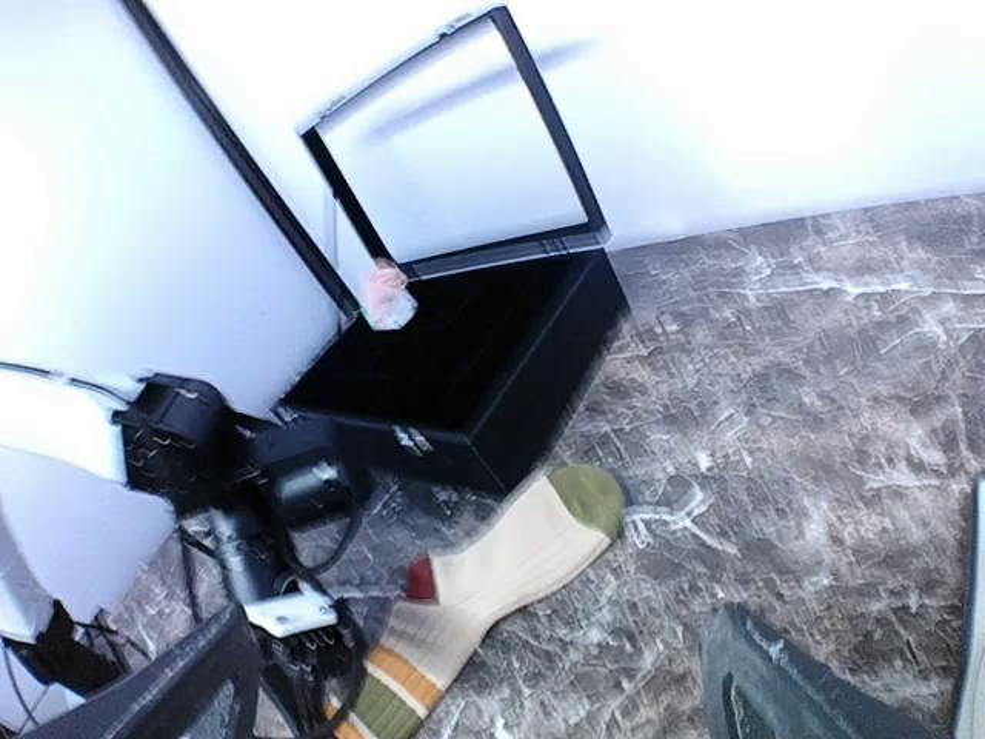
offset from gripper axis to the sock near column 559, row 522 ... Right: 2.1in and down: 5.9in.
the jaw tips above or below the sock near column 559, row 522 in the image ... Below.
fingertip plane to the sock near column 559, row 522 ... 7.9in.
